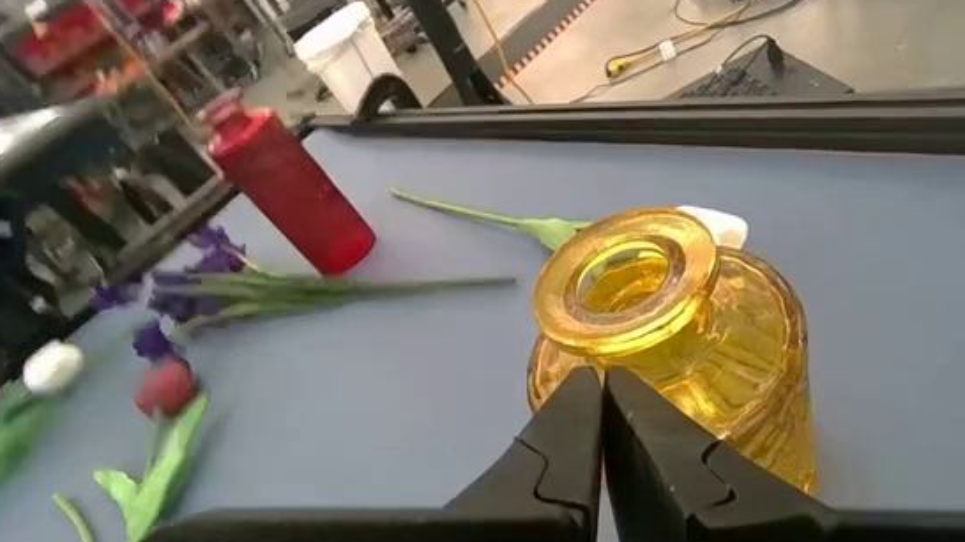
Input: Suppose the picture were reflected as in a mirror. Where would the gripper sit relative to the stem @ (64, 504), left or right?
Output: Left
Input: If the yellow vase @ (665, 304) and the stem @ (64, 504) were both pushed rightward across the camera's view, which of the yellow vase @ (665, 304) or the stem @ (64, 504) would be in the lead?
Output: The yellow vase
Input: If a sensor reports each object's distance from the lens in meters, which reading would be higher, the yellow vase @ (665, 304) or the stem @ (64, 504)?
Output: The stem
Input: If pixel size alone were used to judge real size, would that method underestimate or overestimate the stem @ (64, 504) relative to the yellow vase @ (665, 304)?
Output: Underestimate
